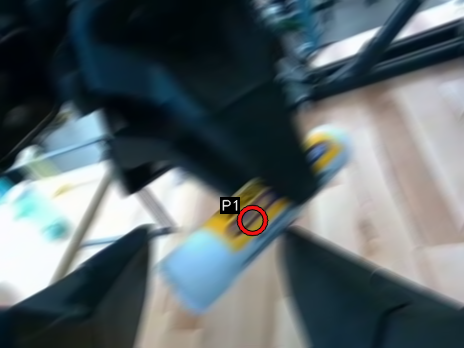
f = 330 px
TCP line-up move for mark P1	right 0.009 metres, up 0.010 metres
